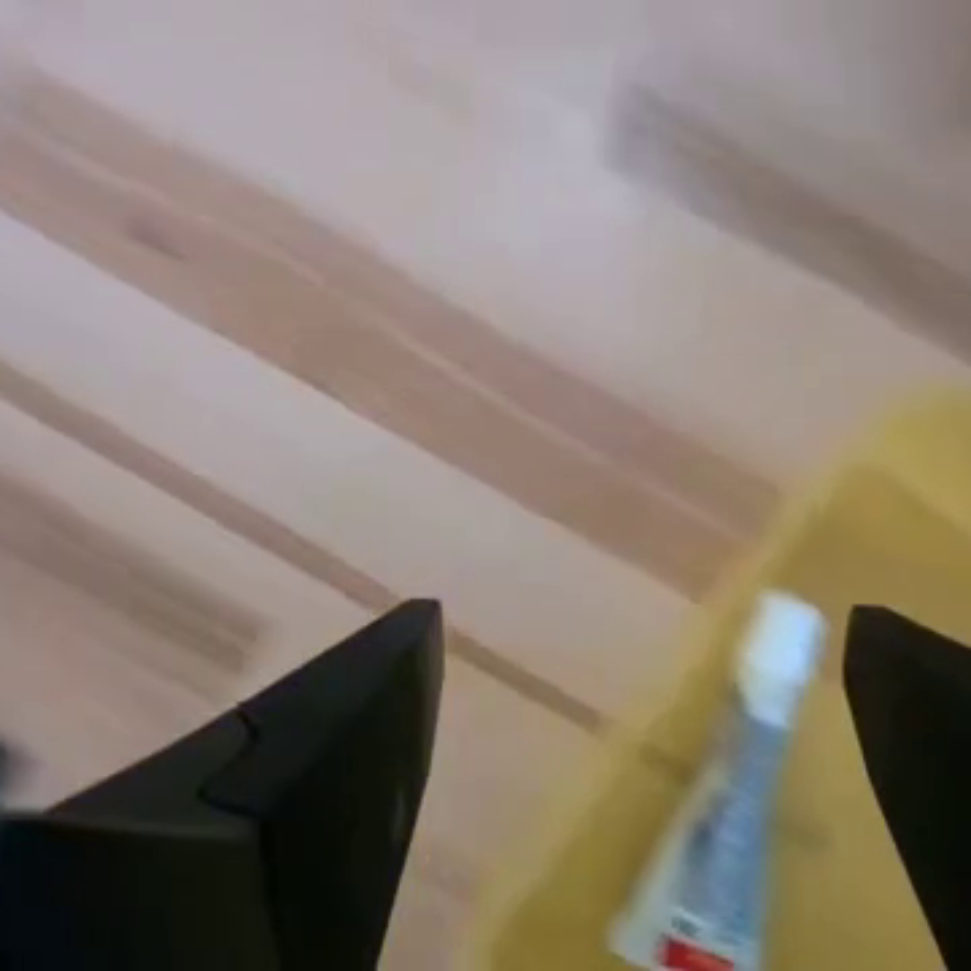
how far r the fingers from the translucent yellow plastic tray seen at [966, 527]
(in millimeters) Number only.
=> 147
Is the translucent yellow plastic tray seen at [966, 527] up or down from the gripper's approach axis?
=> down
